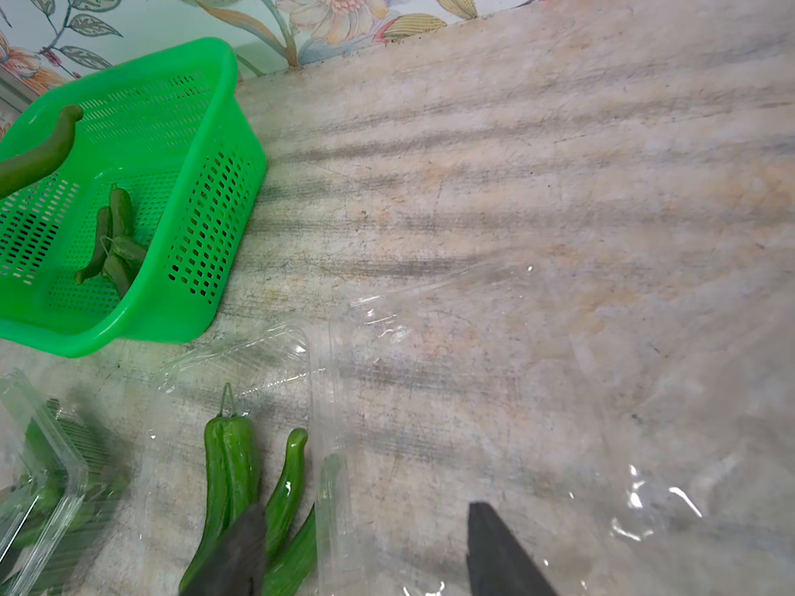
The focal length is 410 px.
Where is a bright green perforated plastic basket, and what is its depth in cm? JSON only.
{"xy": [166, 142], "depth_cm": 45.2}
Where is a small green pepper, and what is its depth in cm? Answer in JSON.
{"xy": [283, 503], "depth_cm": 25.1}
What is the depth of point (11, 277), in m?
0.478
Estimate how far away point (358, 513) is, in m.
0.248
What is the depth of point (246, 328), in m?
0.342
